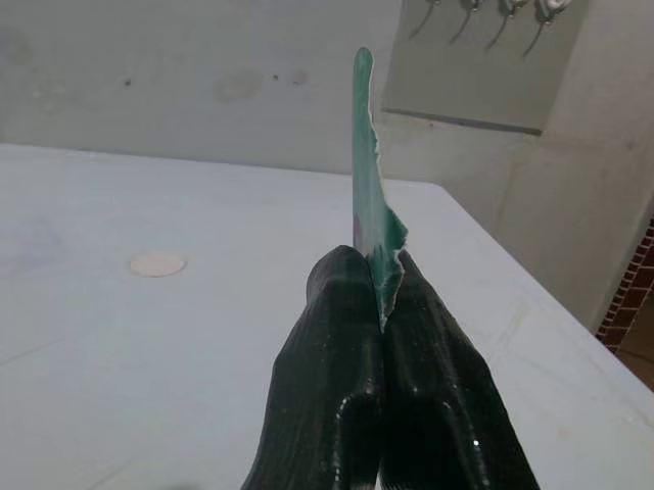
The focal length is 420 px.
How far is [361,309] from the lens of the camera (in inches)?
2.65

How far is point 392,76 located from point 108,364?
0.647 metres

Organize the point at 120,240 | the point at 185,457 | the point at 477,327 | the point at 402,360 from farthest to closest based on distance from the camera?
the point at 120,240, the point at 477,327, the point at 185,457, the point at 402,360

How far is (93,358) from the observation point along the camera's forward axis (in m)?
0.250

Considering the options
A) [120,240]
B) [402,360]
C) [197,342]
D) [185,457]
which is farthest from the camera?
[120,240]

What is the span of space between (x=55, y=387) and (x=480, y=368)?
0.807ft

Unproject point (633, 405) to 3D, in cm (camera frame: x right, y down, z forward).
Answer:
(19.9, 10.9, 26.8)

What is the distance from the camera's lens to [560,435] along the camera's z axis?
9.28 inches

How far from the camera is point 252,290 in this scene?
0.348m

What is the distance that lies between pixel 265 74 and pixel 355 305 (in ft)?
2.435

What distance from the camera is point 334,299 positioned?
0.226 ft

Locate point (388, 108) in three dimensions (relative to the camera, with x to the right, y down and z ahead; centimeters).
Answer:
(11.1, -23.9, 75.3)

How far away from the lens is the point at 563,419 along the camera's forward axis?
0.815 ft

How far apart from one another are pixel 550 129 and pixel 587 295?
385 mm

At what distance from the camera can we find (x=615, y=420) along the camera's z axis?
254mm

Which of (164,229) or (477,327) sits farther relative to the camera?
(164,229)

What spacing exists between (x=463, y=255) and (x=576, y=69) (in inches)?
20.17

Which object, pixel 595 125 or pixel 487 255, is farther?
pixel 595 125

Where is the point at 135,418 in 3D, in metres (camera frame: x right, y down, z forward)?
(-0.101, 0.093, 0.213)

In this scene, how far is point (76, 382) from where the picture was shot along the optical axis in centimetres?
23.1

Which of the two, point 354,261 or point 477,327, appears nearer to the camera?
point 354,261

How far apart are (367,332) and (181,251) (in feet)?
1.196

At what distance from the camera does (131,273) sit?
34.9 cm
